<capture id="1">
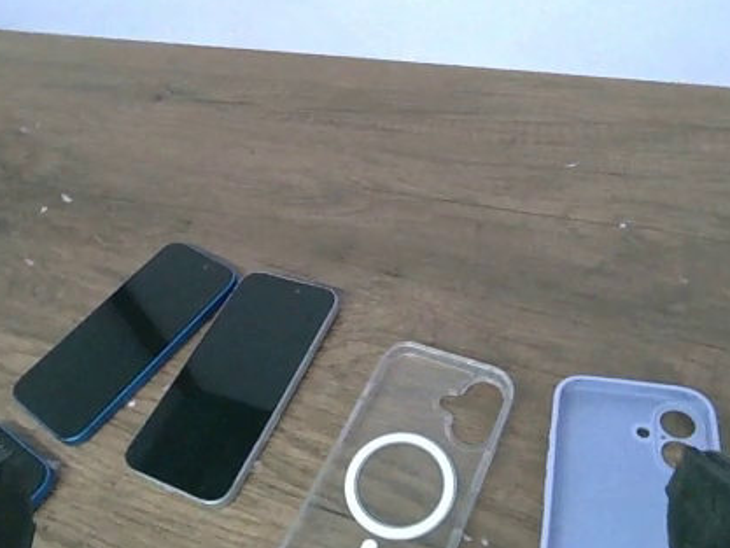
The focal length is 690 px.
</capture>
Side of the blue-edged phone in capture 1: left.
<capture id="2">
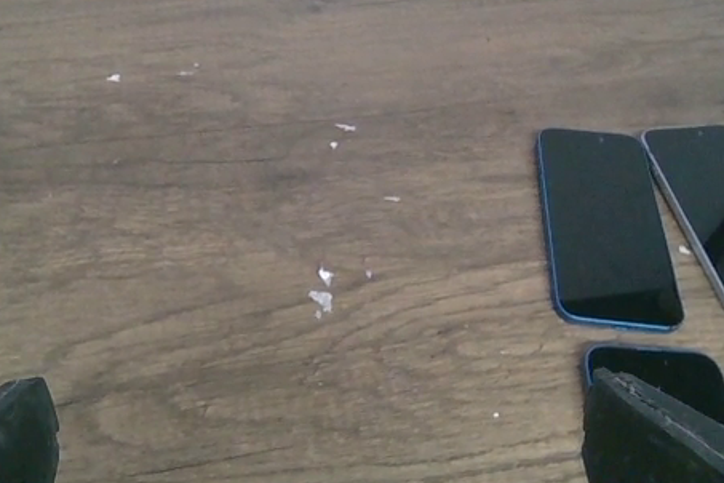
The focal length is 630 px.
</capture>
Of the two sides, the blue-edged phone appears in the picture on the right.
